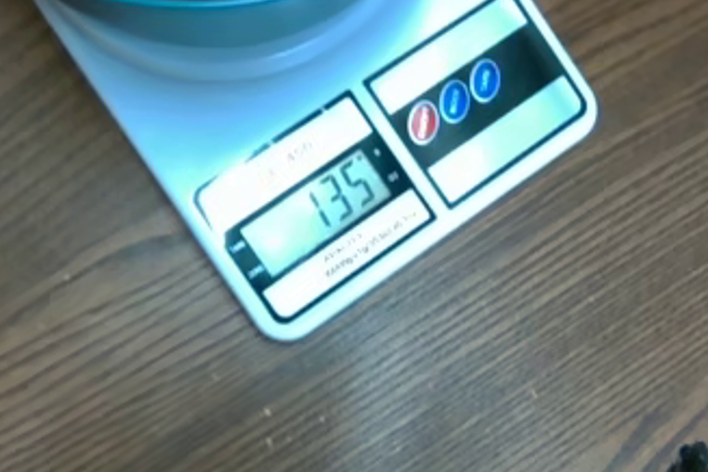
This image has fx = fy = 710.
Give me the direct distance from the display at <299, 224> to the scale at <334, 139>. Around 32 millimeters.
is the display at <299, 224> thinner than 50 millimeters across Yes.
What's the end-to-end length of the display at <299, 224>? Around 51 millimeters.
